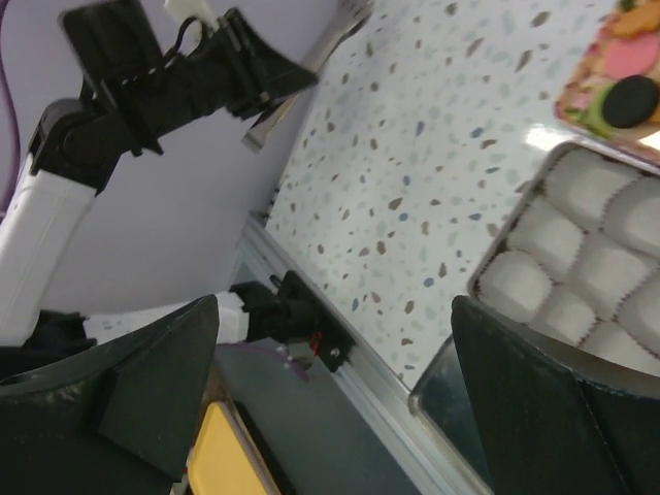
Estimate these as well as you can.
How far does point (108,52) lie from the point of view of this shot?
33.2 cm

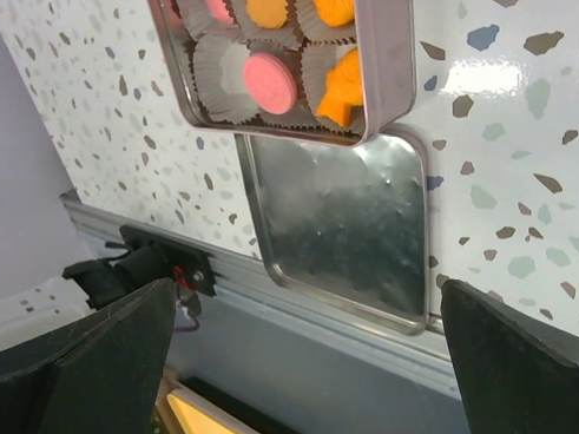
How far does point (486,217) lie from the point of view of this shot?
31.1 cm

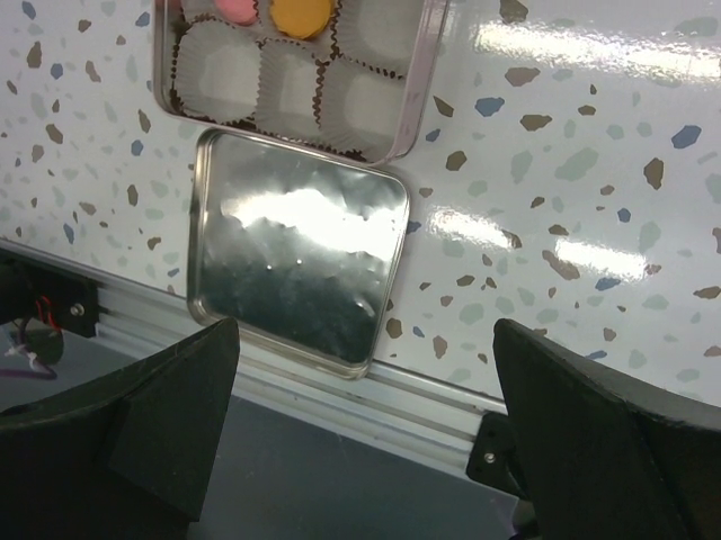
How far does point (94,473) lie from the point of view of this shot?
7.2 cm

